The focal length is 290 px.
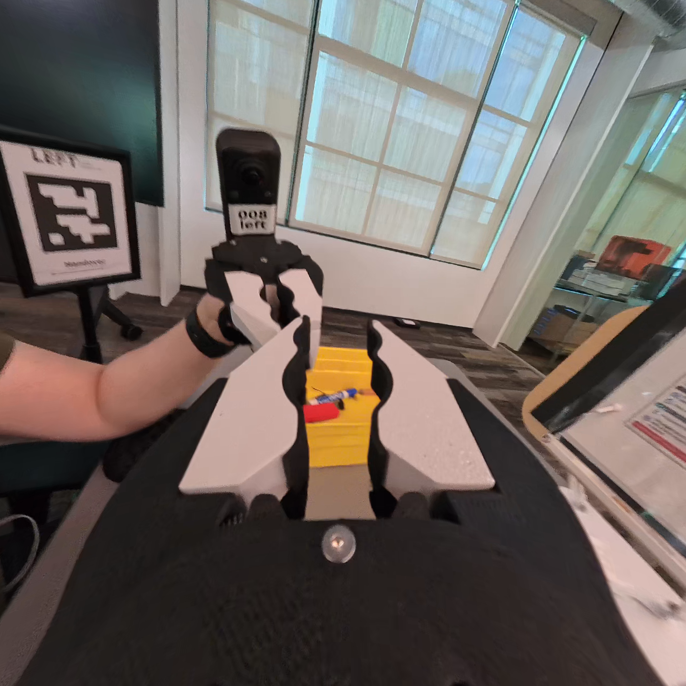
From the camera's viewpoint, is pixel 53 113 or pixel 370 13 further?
pixel 370 13

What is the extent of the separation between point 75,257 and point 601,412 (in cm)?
101.9

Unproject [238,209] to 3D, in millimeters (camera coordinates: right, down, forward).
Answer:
(-86, -110, 236)

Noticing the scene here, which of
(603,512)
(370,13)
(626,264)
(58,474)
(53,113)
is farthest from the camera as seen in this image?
(626,264)

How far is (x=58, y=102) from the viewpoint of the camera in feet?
3.194

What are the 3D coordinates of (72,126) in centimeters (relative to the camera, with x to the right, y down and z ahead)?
(-94.8, -75.9, 100.8)

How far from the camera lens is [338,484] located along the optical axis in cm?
42.4

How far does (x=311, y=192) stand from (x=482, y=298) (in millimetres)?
2314

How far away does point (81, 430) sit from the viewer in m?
0.346

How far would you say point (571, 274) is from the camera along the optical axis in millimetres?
3121

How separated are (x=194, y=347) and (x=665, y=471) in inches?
21.02

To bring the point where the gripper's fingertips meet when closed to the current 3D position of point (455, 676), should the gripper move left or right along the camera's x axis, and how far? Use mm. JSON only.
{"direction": "right", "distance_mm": 16}

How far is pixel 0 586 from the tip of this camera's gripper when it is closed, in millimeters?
494

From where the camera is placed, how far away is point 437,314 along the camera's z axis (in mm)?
3468

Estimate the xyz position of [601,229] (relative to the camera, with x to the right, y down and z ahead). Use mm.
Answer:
(3076, -1346, 3425)

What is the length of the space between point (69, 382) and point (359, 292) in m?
2.888

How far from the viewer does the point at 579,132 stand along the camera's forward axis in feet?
8.674

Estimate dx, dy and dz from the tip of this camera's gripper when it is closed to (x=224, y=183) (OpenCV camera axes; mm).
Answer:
(-88, -107, 64)

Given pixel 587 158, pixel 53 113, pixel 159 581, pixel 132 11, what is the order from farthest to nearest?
1. pixel 587 158
2. pixel 53 113
3. pixel 132 11
4. pixel 159 581

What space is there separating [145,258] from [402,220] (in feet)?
7.688

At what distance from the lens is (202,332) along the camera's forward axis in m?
0.311

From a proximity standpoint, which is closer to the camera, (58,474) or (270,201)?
(270,201)

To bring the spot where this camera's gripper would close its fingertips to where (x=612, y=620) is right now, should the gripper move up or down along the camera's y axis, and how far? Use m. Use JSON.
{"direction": "down", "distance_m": 0.056}

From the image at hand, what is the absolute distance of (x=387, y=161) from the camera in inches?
104.46

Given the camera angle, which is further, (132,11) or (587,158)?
(587,158)

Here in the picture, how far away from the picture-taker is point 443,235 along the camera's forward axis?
3083 mm

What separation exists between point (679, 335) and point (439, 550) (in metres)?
0.489
